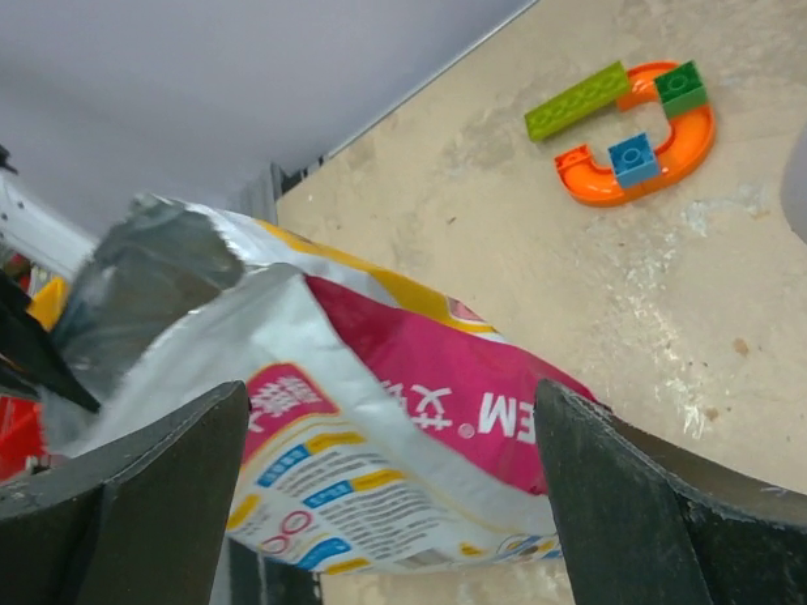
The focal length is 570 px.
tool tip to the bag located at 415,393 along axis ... 2.5 inches
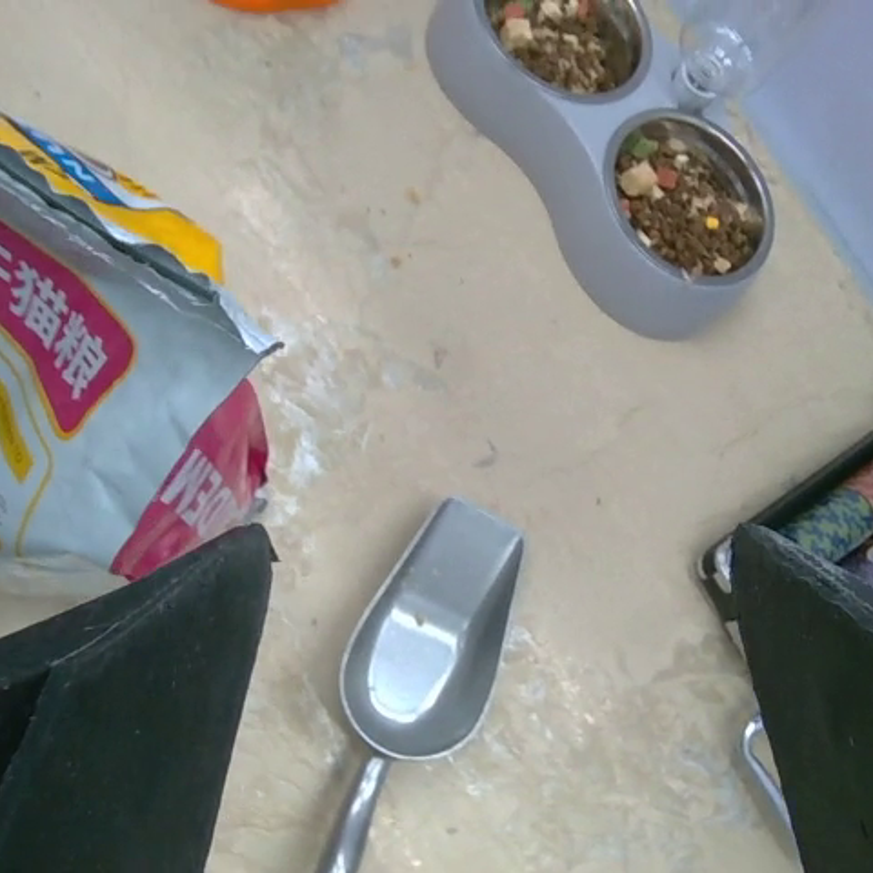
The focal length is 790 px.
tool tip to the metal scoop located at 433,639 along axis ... 5.8 inches
